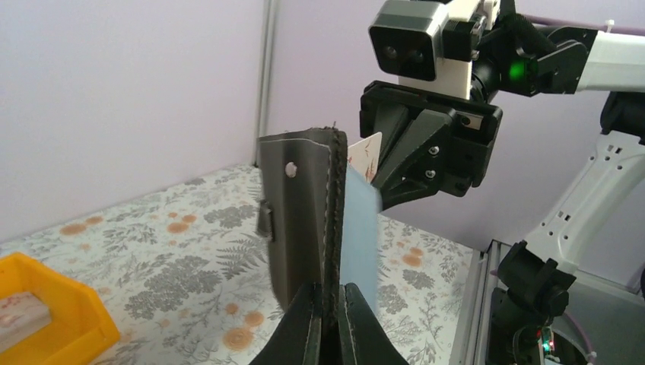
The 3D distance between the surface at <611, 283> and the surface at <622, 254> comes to 7 centimeters.
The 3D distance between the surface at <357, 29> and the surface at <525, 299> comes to 70 centimeters.
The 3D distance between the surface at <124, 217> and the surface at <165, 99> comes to 27 centimeters.
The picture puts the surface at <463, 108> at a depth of 22 centimeters.
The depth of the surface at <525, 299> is 47 centimeters.
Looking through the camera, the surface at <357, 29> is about 83 centimeters away.
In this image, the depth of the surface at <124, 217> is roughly 67 centimeters.
